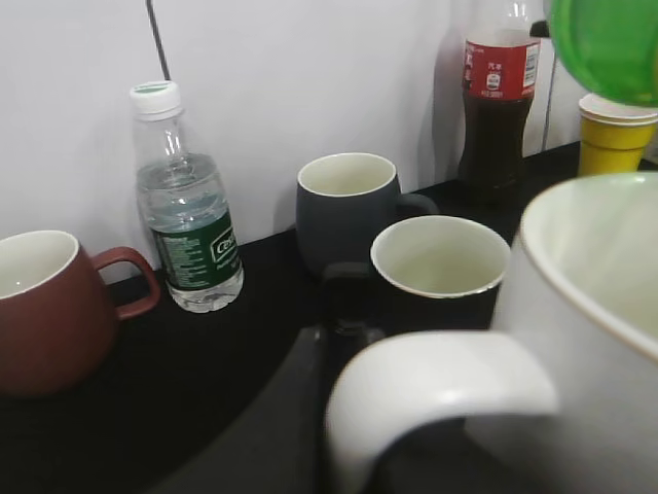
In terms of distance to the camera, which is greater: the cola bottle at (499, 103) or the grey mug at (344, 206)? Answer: the cola bottle
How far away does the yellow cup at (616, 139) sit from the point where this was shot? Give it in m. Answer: 0.427 meters
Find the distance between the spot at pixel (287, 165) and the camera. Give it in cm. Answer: 45.8 centimeters
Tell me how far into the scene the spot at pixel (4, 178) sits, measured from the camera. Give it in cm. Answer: 36.8 centimeters
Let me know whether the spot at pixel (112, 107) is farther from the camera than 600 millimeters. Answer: no
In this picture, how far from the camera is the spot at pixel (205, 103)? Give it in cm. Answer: 40.4 centimeters
